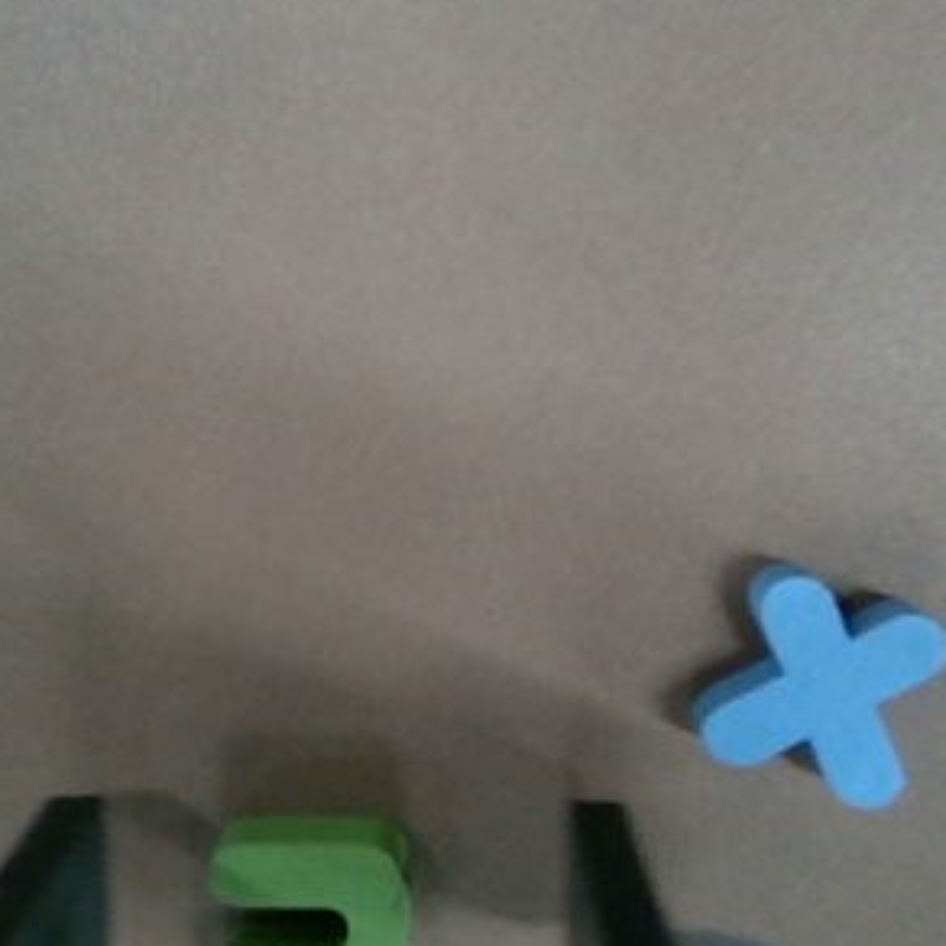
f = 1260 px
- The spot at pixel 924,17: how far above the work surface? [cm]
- It's 0 cm up.
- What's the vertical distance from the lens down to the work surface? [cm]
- It's 15 cm up.
